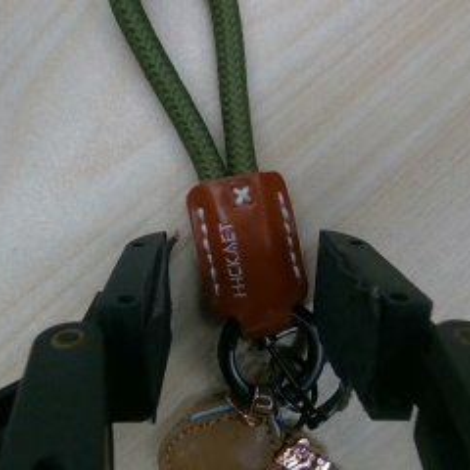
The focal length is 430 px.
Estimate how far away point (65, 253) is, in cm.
11.1
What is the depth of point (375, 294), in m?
0.068
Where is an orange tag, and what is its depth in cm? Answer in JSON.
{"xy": [239, 204], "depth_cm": 9.8}
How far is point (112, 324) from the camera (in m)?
0.067
